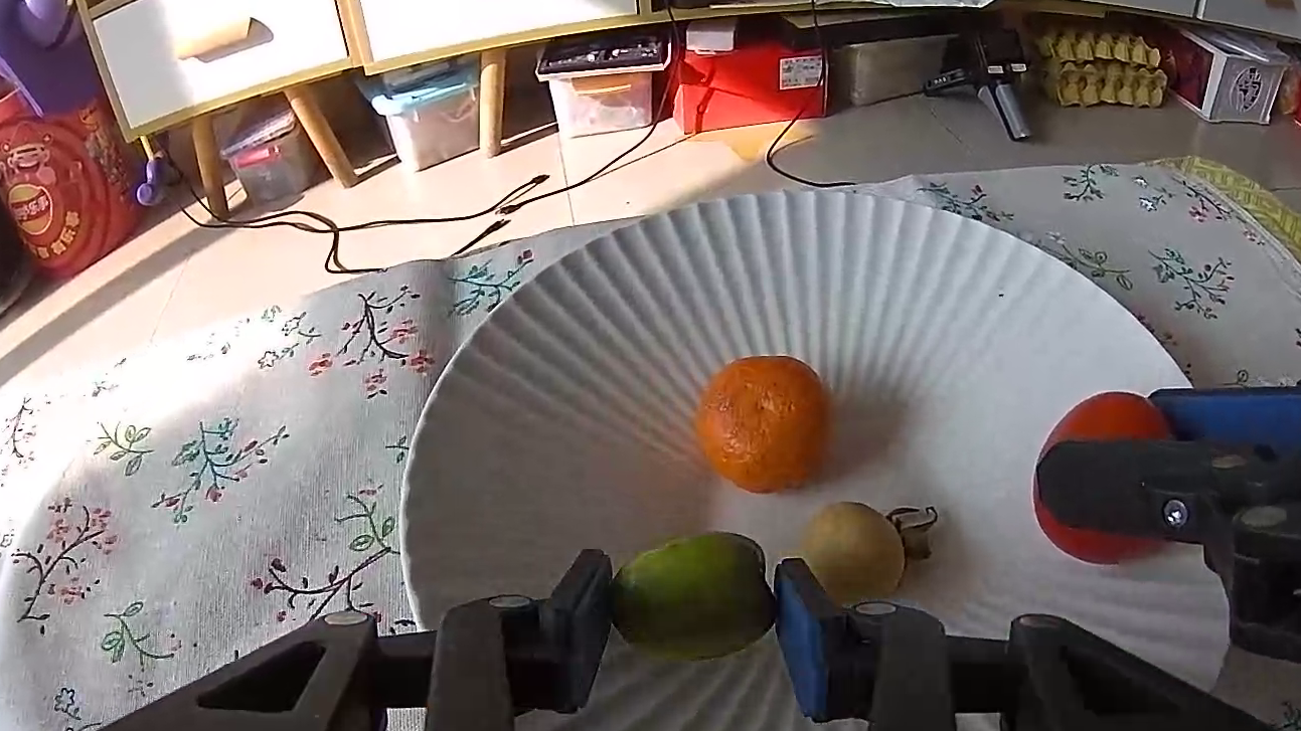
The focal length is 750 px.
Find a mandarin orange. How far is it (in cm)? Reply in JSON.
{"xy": [764, 422], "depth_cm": 19.0}
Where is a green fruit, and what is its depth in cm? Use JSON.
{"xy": [690, 594], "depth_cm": 13.8}
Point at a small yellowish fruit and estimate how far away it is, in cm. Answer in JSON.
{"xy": [851, 552], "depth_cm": 17.1}
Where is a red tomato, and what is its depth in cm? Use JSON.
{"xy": [1103, 418], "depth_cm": 14.7}
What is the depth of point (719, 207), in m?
0.24
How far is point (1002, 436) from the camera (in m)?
0.21
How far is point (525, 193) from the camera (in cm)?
96.3
